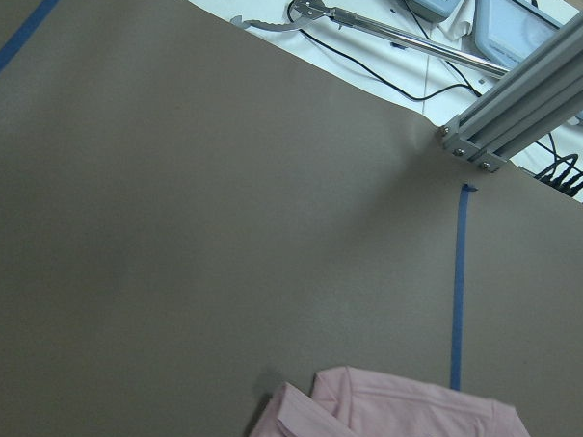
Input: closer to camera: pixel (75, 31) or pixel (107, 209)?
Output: pixel (107, 209)
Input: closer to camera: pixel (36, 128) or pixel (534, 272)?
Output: pixel (36, 128)
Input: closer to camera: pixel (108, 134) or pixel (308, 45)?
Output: pixel (108, 134)
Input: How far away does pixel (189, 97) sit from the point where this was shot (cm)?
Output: roughly 36.4 cm
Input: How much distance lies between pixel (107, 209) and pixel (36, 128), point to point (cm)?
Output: roughly 7.4 cm
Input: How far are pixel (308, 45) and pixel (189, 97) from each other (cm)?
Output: roughly 29.4 cm
